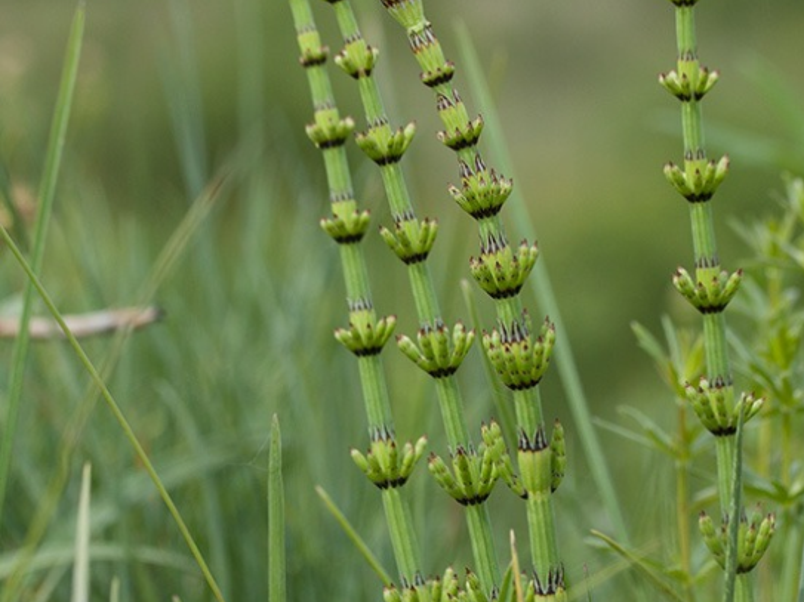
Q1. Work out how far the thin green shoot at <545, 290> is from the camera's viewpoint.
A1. The depth is 605 mm.

